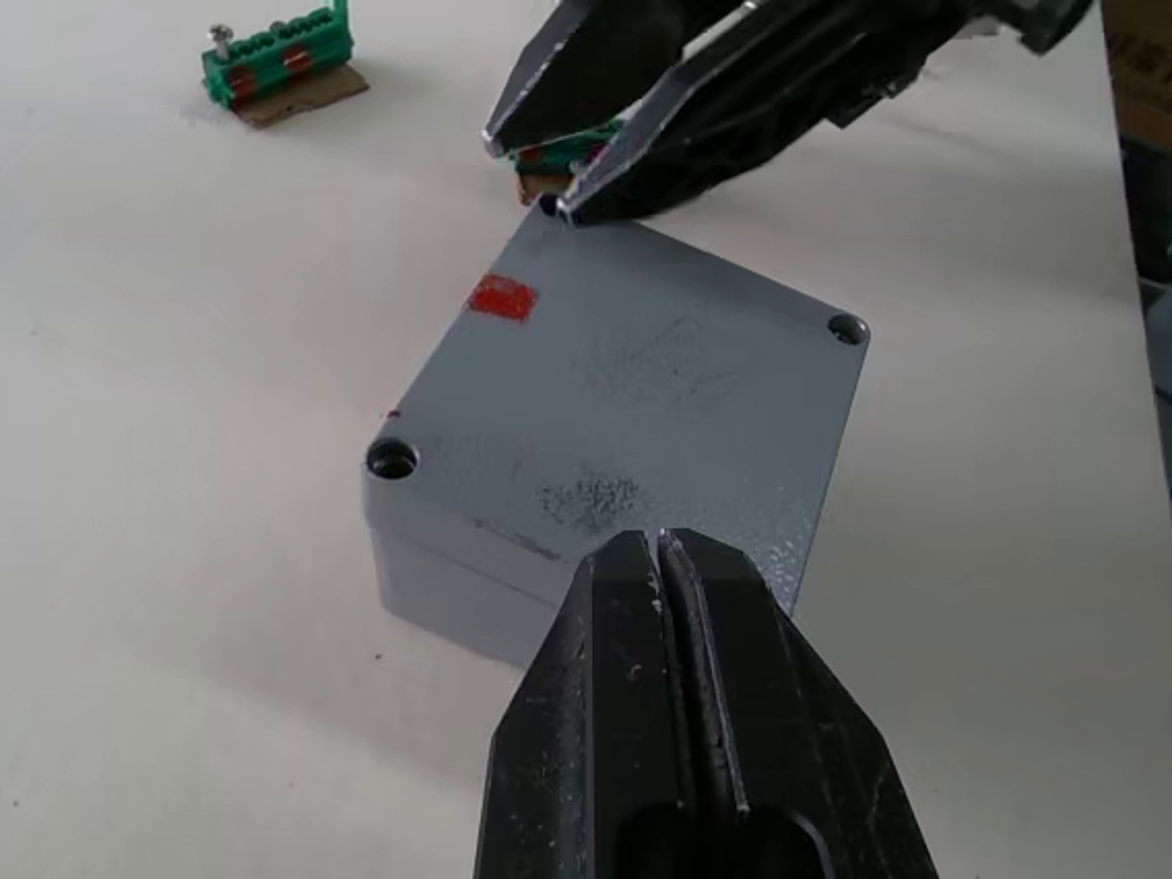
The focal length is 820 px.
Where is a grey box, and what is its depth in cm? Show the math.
Location: (624, 380)
Edges: (404, 394), (818, 514)
Apparent span = √((818 − 404)² + (514 − 394)²) = 431 px
True span ≈ 7.1 cm
Distance = focal length × true span / apparent span = 820 × 7.1 / 431 = 13.5 cm
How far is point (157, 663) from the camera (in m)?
0.162
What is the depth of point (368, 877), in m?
0.150
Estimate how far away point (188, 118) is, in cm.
23.6
